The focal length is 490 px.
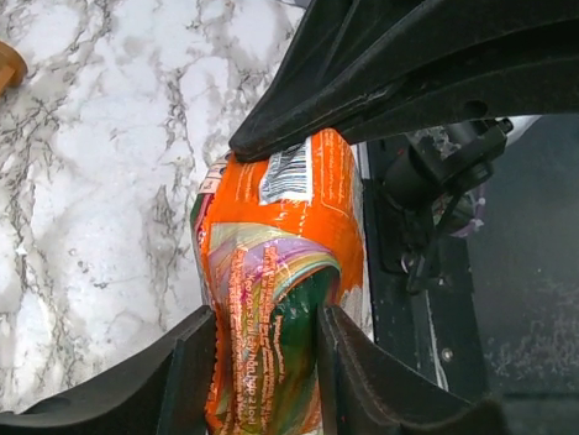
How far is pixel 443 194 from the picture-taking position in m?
0.495

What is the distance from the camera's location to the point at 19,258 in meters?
0.373

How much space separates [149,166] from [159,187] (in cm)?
2.3

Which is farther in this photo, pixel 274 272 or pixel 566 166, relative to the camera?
pixel 566 166

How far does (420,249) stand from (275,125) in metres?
0.382

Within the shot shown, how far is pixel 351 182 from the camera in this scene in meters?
0.163

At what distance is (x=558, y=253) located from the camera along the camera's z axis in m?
0.594

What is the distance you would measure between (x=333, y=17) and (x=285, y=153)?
5.8 cm

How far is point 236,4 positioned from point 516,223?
0.430 meters

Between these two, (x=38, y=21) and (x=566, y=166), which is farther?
(x=566, y=166)

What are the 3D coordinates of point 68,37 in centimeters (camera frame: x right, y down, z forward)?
(-21.7, -17.5, 48.5)

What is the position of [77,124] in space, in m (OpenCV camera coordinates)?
(-0.193, -0.084, 0.445)

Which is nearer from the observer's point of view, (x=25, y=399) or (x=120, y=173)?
(x=25, y=399)

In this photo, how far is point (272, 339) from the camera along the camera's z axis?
0.128 meters

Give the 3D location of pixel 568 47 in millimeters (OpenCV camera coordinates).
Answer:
(73, -44, 129)

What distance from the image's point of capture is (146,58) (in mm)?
507

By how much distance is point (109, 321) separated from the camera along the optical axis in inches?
14.77

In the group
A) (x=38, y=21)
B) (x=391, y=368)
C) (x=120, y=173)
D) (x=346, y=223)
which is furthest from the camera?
(x=38, y=21)

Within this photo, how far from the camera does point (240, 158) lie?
17.3 centimetres

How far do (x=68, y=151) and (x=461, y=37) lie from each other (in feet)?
1.249

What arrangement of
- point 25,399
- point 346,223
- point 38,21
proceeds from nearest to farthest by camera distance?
1. point 346,223
2. point 25,399
3. point 38,21

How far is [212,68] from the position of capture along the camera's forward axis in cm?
53.4

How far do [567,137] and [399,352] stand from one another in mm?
469
